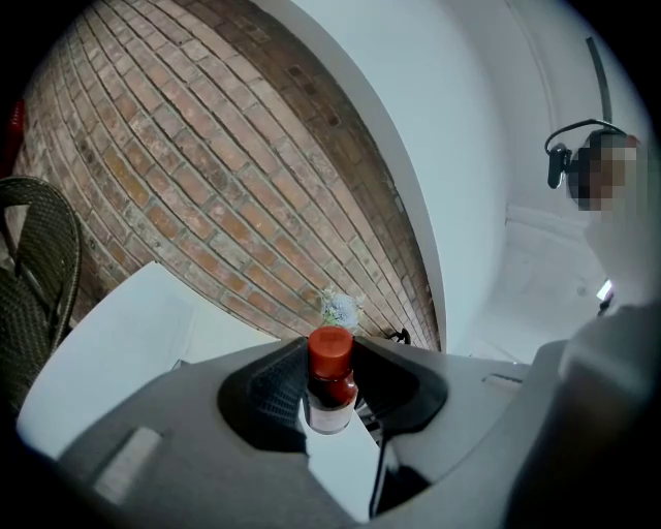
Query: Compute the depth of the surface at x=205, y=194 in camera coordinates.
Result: 30.3 cm
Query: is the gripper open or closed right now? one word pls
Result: Closed
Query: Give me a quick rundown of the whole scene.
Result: A wrist or hand-held gripper is holding a small red-capped container over a white surface. Behind it are a brick-patterned surface, a dark woven chair on the left and a small pale flower-like decoration. On the right there's a white area and a person wearing a headset, with their face pixelated.
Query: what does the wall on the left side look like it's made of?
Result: Reddish-brown brick
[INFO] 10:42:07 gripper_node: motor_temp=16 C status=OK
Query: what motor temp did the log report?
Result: 16 C
